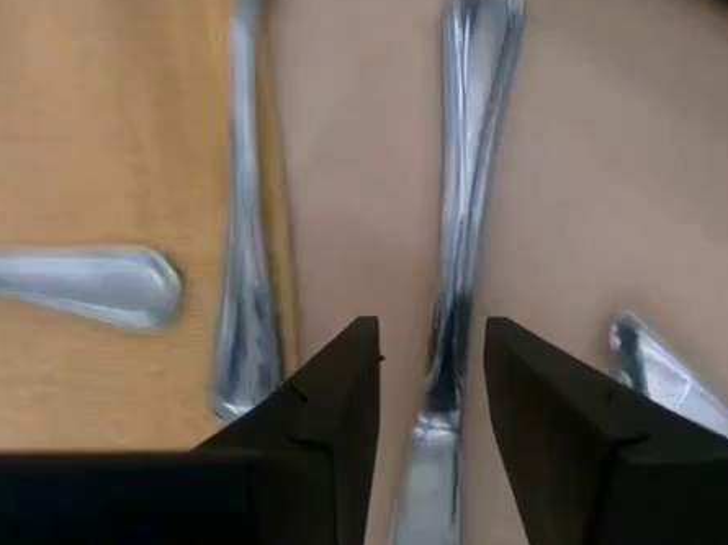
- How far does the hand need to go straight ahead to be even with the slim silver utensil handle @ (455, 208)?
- ~0.042 m
